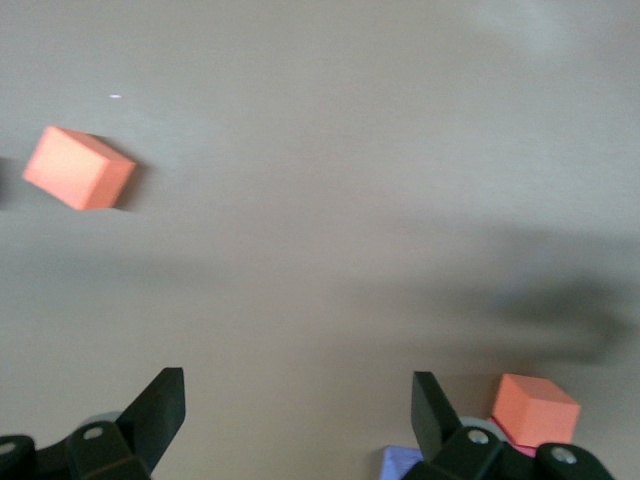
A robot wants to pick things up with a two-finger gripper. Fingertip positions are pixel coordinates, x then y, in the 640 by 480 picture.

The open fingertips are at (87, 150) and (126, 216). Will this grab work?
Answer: No

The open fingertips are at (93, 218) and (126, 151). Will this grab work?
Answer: Yes

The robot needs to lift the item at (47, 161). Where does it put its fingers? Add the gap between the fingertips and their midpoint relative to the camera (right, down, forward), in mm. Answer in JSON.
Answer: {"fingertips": [[59, 201], [109, 137]], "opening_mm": 89, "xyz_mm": [-255, -79, 410]}

